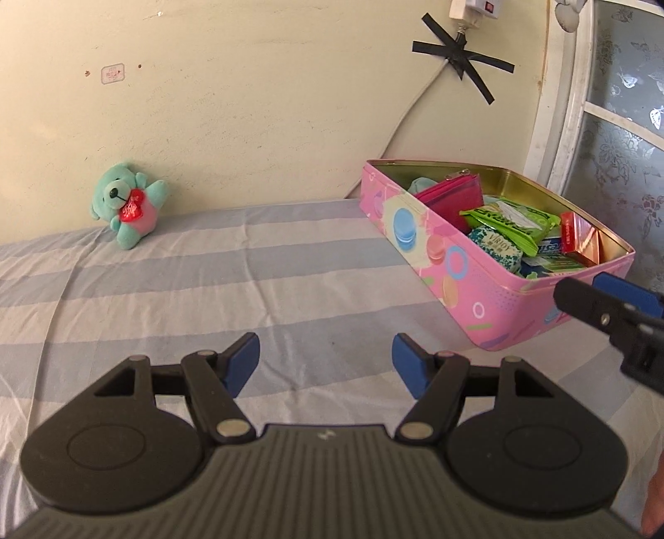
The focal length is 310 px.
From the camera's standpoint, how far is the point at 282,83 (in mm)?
338

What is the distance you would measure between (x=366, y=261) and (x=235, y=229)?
0.160 meters

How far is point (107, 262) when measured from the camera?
0.921ft

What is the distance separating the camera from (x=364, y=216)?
1.336ft

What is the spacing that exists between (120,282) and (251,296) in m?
0.140

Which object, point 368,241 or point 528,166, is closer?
point 368,241

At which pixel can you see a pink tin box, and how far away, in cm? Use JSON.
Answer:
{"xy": [490, 298], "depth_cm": 20.5}

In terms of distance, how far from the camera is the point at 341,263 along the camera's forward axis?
30.6cm

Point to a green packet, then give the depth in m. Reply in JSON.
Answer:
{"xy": [511, 222], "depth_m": 0.271}

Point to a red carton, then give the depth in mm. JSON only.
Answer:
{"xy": [580, 240], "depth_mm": 299}

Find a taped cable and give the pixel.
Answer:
[415,103]

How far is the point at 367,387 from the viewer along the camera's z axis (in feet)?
0.626

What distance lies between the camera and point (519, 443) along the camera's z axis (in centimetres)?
5.0

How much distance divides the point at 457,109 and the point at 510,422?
1.655 feet

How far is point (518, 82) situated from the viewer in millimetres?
426

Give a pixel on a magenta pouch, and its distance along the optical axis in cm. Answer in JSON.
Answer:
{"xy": [450, 197], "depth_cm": 30.5}

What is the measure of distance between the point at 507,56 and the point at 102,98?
63.6 centimetres

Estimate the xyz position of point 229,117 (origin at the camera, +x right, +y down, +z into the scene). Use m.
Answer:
(-0.129, -0.192, 0.343)

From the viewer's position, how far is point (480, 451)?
0.166ft

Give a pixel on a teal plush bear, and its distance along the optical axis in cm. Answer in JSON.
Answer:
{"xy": [126, 205], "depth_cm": 29.9}

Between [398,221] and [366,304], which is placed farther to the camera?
[398,221]

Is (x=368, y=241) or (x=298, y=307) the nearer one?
(x=298, y=307)

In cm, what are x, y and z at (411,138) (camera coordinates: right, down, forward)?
(12.4, -20.3, 43.9)
